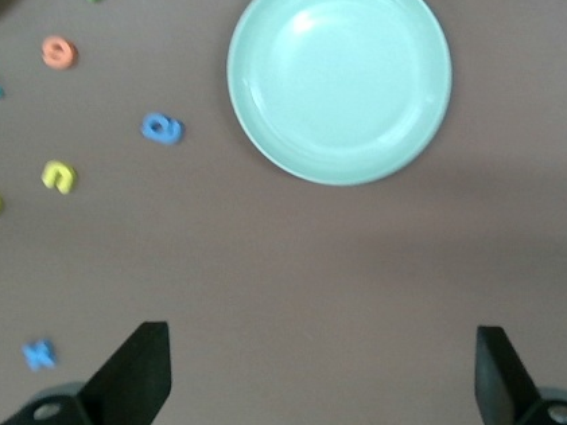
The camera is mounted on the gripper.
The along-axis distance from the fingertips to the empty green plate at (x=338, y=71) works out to 0.337 metres.
